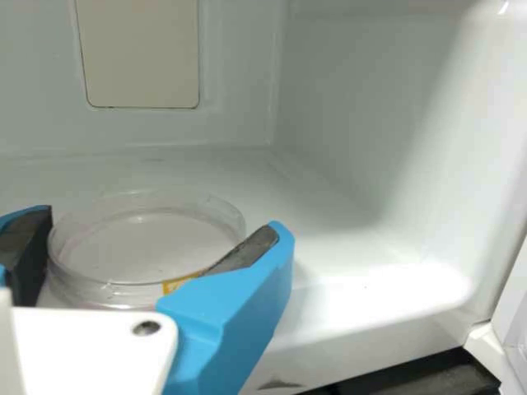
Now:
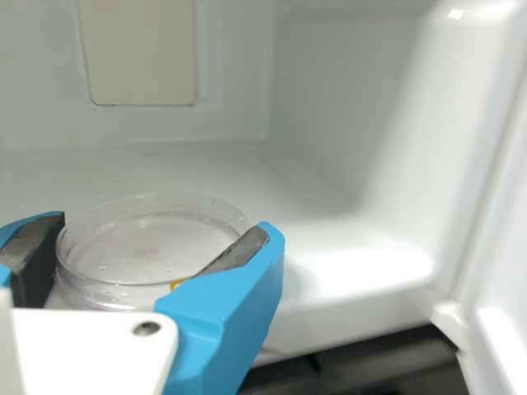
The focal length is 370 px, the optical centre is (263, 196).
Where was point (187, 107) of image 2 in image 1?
[189, 110]
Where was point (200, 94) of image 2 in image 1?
[203, 96]
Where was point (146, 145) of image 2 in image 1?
[147, 150]
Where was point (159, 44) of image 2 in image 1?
[160, 44]
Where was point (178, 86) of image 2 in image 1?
[180, 89]
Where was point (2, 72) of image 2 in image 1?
out of view
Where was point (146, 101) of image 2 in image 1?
[147, 104]
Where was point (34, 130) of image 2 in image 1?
[28, 135]
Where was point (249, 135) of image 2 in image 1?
[253, 139]
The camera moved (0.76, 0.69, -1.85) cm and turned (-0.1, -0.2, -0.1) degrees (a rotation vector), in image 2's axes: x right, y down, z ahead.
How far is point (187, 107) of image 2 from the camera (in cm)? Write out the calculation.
Match in image 1: (189, 110)
Lens distortion: small
Without the rotation = (189, 110) rotated by (0.1, 0.2, 0.1) degrees = (190, 109)
Disparity in x = 190 − 187 = 3 px, too small to triangulate
Depth by eye ≈ 39.6 cm
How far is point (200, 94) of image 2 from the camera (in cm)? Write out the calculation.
Match in image 1: (203, 96)
Lens distortion: small
Without the rotation = (203, 96) rotated by (0.1, 0.2, 0.1) degrees = (204, 95)
Disparity in x = 204 − 200 = 4 px, too small to triangulate
Depth by eye ≈ 39.3 cm
